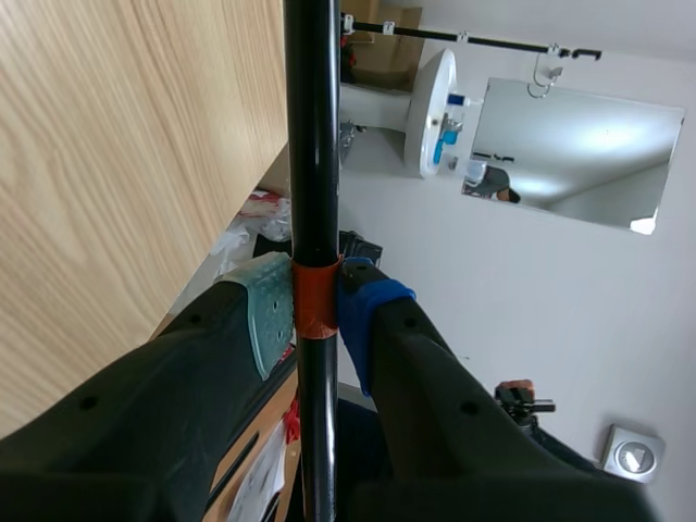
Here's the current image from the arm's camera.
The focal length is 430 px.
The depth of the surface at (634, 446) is 7ft.
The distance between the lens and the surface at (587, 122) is 7ft.
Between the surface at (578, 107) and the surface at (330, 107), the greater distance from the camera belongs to the surface at (578, 107).
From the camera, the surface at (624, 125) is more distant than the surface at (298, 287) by 6ft.
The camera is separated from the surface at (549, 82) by 7ft.
